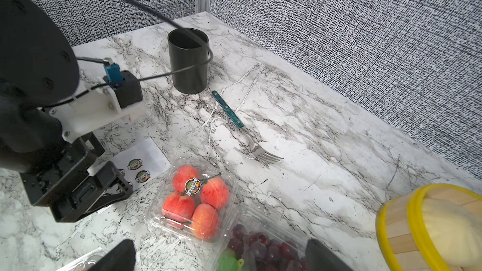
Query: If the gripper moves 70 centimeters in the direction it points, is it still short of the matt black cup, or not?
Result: no
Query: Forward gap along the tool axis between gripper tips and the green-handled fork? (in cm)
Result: 23.4 centimeters
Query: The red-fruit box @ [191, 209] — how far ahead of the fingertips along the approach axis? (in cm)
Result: 11.3 centimeters
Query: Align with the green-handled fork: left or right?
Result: right
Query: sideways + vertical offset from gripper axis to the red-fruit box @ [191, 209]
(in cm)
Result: 4.1 centimeters left, 8.1 centimeters down
